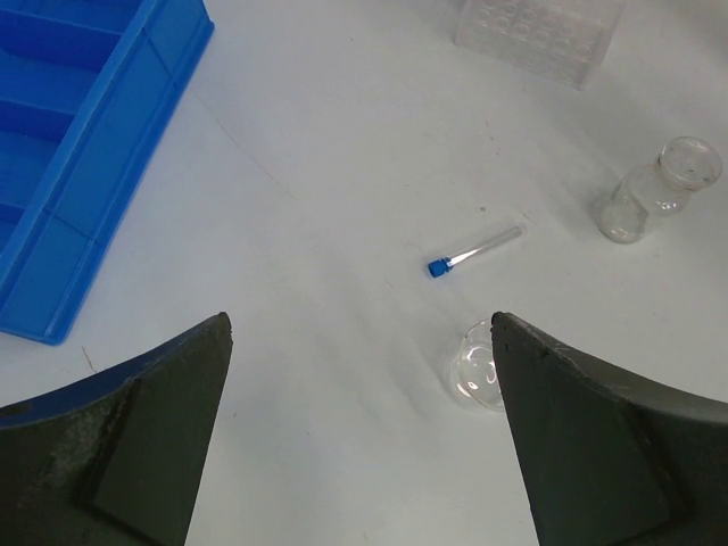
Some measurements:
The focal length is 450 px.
Question: What's the approach-axis offset to the blue divided tray at [120, 97] from the fingertips in inches? A rough figure will do. Tell me briefly.
Answer: 10 inches ahead.

Question: lateral offset of the blue divided tray at [120, 97] from the gripper fingers in inches? A rough figure will do. Reply in plain English.
Answer: 7 inches left to line up with the blue divided tray at [120, 97].

